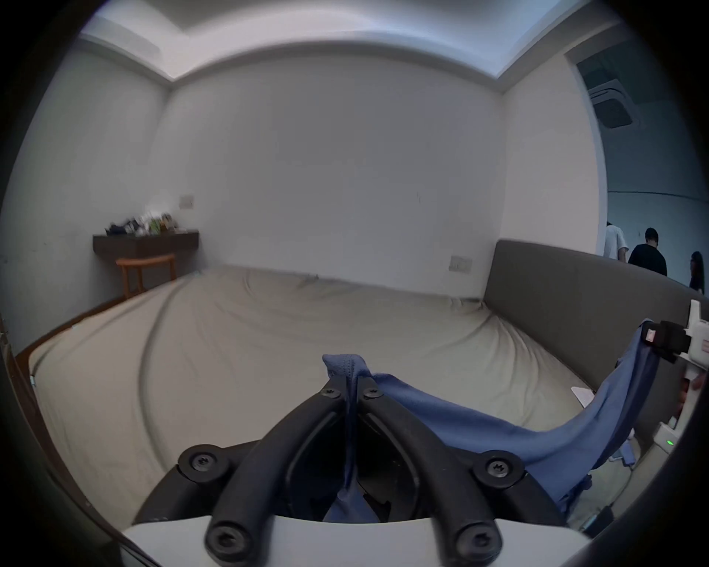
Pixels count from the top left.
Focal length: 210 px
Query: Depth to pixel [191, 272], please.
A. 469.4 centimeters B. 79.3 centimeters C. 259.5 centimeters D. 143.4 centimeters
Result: D.
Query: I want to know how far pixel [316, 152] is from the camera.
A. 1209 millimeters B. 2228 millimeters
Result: A.
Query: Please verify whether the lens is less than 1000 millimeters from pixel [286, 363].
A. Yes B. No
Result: A.
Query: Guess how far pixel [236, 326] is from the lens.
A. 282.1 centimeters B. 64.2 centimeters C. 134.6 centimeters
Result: B.
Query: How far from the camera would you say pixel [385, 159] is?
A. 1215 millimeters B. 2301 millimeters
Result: A.
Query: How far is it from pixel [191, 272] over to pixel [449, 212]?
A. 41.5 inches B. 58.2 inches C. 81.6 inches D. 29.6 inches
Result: C.
